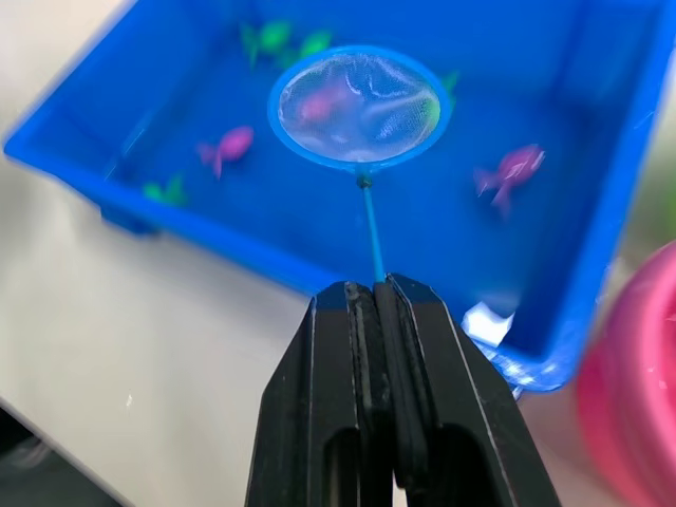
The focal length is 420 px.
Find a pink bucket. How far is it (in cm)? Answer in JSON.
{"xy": [635, 395], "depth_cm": 12.7}
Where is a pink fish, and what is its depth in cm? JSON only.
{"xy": [236, 142], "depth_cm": 27.1}
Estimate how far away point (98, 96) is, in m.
0.256
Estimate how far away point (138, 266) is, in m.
0.264
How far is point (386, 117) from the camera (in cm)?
18.5
